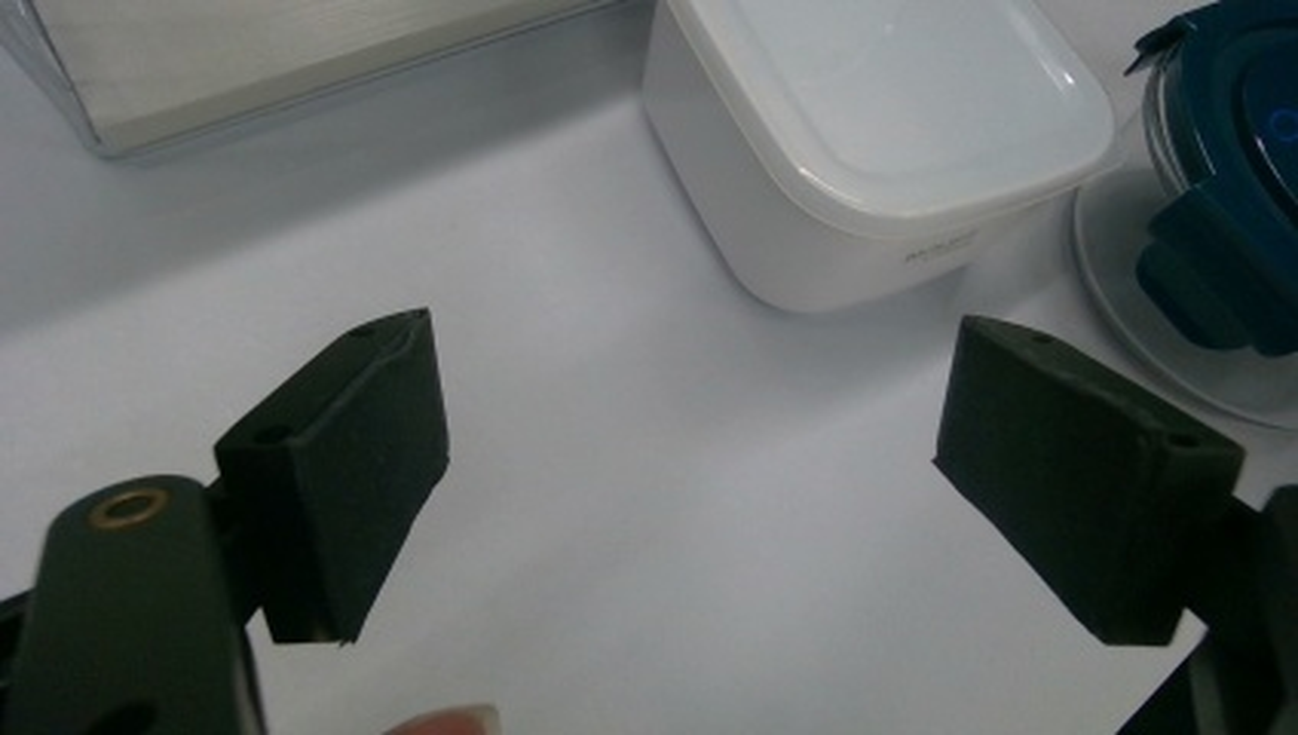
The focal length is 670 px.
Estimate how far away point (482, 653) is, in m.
0.162
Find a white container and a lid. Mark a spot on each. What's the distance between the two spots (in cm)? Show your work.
White container: at (870, 124), depth ~ 17.1 cm
Lid: at (922, 111), depth ~ 17.7 cm
Gap across the image ~ 1.7 cm
Depth gap = 17.7 - 17.1 = 0.6 cm
Distance = sqrt(gap across the image**2 + depth gap**2) = sqrt(1.7**2 + 0.6**2) = 1.8 cm
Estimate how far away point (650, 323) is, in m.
0.210
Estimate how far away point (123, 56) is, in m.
0.199
